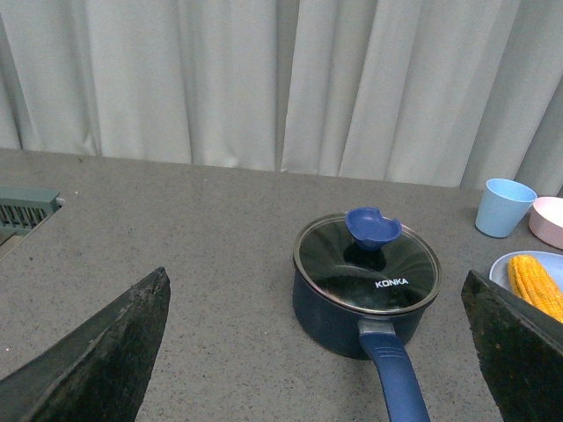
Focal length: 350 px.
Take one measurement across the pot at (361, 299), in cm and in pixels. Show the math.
True size ~ 13.4 cm
Edge pixels: (295, 311), (417, 321)
Size in the image = sqrt((417 - 295)**2 + (321 - 311)**2) = 122 px
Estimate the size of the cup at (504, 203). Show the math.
True size ~ 10.7 cm
Edge pixels: (489, 235), (515, 182)
Size in the image = sqrt((515 - 489)**2 + (235 - 182)**2) = 59 px
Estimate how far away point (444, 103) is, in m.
0.652
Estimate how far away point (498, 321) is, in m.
0.084
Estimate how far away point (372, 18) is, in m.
0.590
